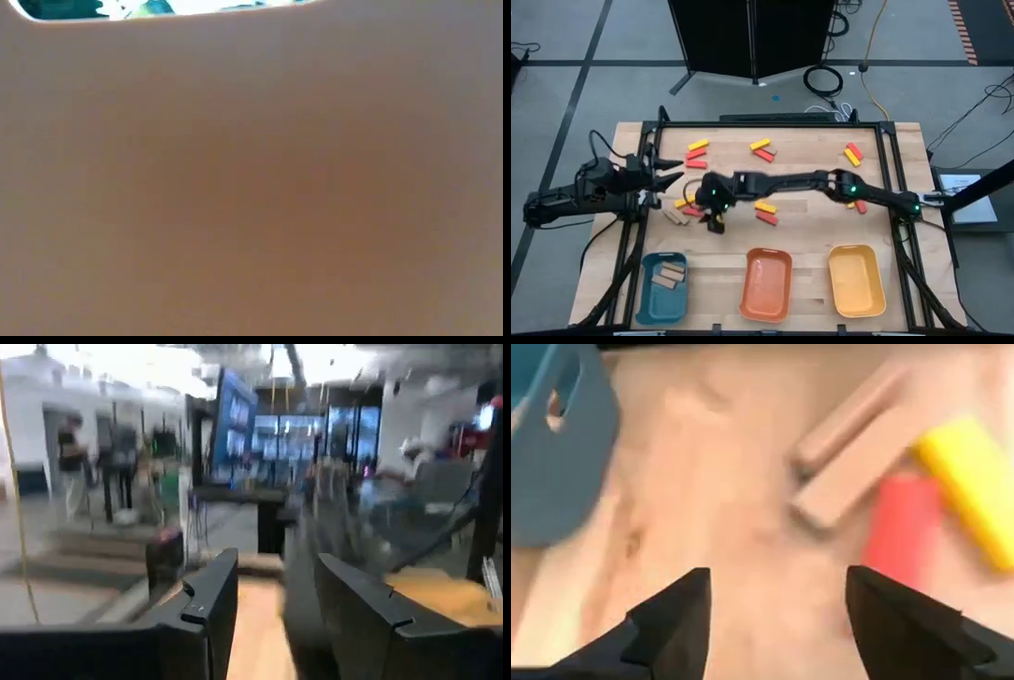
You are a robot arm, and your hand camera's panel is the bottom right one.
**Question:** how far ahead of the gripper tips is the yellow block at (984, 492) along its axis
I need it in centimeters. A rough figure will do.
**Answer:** 7 centimeters

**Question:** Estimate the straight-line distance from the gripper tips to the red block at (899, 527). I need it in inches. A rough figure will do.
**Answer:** 4 inches

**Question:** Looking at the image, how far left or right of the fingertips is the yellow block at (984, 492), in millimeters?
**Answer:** 97 millimeters right

